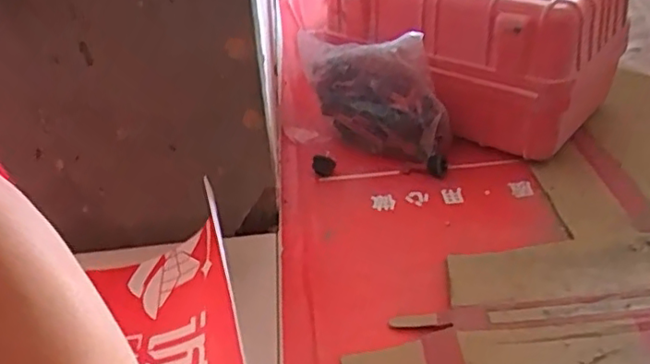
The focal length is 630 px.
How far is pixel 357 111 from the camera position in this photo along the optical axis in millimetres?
788

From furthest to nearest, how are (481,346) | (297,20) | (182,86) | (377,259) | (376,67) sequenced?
(297,20), (376,67), (377,259), (182,86), (481,346)

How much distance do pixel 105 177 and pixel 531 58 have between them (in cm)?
47.0

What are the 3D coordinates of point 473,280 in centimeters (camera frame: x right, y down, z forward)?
(14.6, 9.7, 62.2)

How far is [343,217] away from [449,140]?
0.164 meters

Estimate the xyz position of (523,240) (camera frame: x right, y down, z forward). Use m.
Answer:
(0.209, 0.061, 0.662)

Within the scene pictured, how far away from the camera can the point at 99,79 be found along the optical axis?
1.963ft

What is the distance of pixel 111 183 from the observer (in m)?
0.655

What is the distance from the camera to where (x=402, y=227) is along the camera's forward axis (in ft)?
2.344

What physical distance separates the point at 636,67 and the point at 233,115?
21.51 inches

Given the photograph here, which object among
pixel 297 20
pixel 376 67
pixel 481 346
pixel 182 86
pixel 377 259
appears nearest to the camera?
pixel 481 346

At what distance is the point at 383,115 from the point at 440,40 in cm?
11.1

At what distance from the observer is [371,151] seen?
2.660ft

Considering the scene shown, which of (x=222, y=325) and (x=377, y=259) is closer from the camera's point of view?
(x=222, y=325)

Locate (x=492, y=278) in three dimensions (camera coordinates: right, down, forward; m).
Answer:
(0.164, 0.095, 0.618)

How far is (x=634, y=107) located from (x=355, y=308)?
45.8 centimetres

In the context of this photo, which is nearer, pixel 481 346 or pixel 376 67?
pixel 481 346

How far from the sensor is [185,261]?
2.158ft

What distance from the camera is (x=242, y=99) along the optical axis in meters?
0.617

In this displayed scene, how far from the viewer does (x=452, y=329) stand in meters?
0.570

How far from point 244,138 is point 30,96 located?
0.668 feet

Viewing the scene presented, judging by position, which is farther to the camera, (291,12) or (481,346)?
(291,12)

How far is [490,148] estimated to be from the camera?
2.575ft
